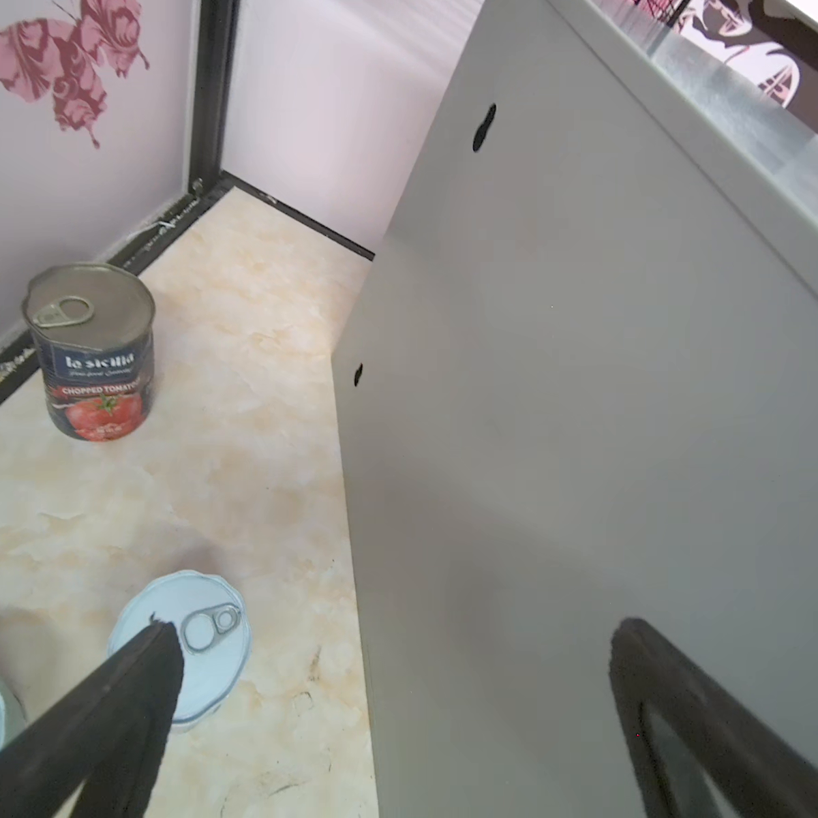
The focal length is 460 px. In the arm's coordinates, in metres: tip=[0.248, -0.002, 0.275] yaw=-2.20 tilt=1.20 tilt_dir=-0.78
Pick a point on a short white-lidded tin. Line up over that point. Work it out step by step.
Short white-lidded tin: at (195, 600)
Spot straight below the gripper: (234, 754)
Gap right in the image ≈ -0.043 m
Gap up in the image ≈ 0.064 m
Image right, in the arm's axes = (cos(yaw), sin(yaw)) = (cos(-2.20), sin(-2.20)) = (-0.589, -0.808)
Image up, in the arm's axes = (-sin(yaw), cos(yaw)) = (0.808, -0.589)
Move = gap right * image right + gap up * image up = -0.043 * (-0.589, -0.808) + 0.064 * (0.808, -0.589) = (0.077, -0.003) m
Goal = tip + move = (0.248, -0.002) + (0.077, -0.003) = (0.325, -0.005) m
Distance to move = sqrt(0.077^2 + (-0.003)^2) = 0.077 m
Lined up to begin with (within 0.02 m)? 0.077 >= 0.02, so no
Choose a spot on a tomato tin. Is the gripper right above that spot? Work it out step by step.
Tomato tin: at (86, 308)
Spot straight below the gripper: (234, 754)
Gap right in the image ≈ -0.150 m
Gap up in the image ≈ 0.208 m
Image right, in the arm's axes = (cos(yaw), sin(yaw)) = (cos(-2.20), sin(-2.20)) = (-0.589, -0.808)
Image up, in the arm's axes = (-sin(yaw), cos(yaw)) = (0.808, -0.589)
Move = gap right * image right + gap up * image up = -0.150 * (-0.589, -0.808) + 0.208 * (0.808, -0.589) = (0.256, -0.001) m
Goal = tip + move = (0.248, -0.002) + (0.256, -0.001) = (0.504, -0.003) m
Distance to move = sqrt(0.256^2 + (-0.001)^2) = 0.256 m
Lined up (within 0.02 m)? 0.256 >= 0.02, so no
